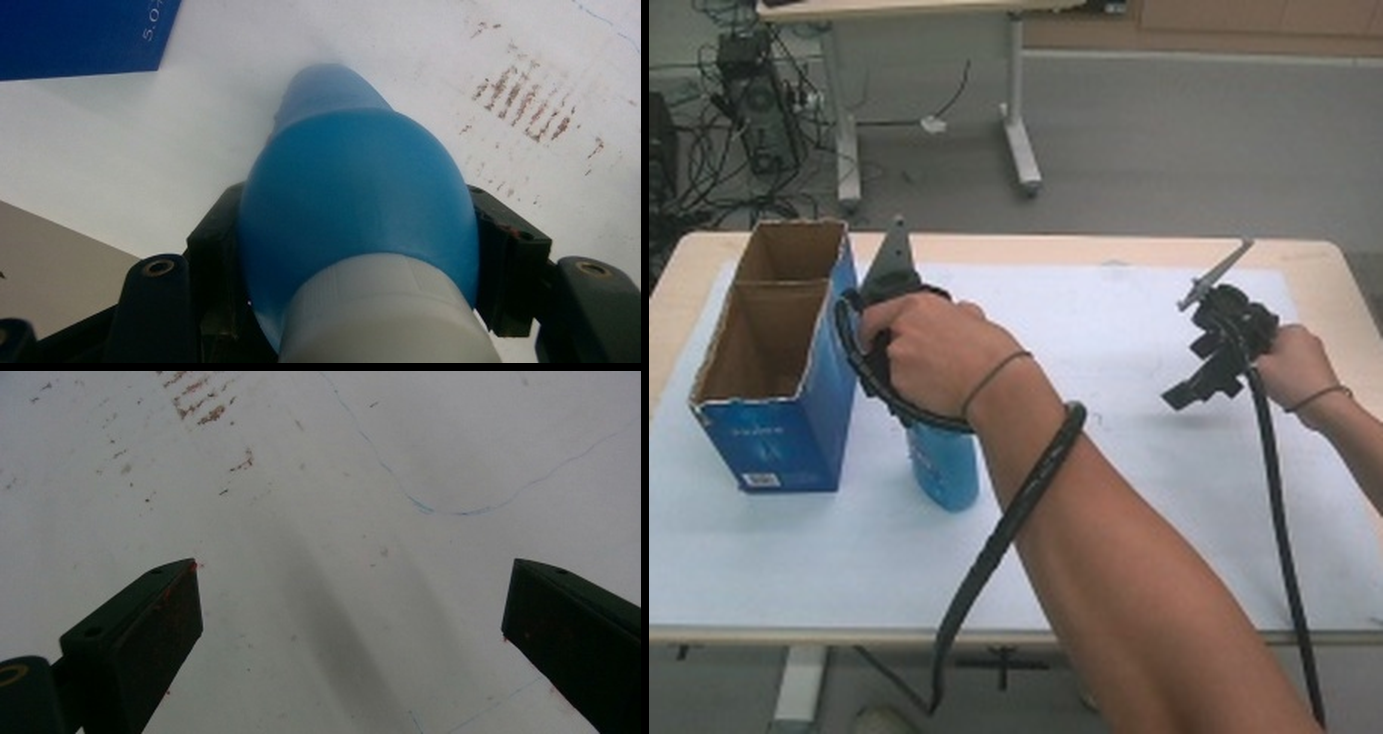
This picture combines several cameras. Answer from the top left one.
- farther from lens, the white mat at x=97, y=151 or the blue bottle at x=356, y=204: the white mat
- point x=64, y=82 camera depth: 20.4 cm
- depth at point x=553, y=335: 6.5 cm
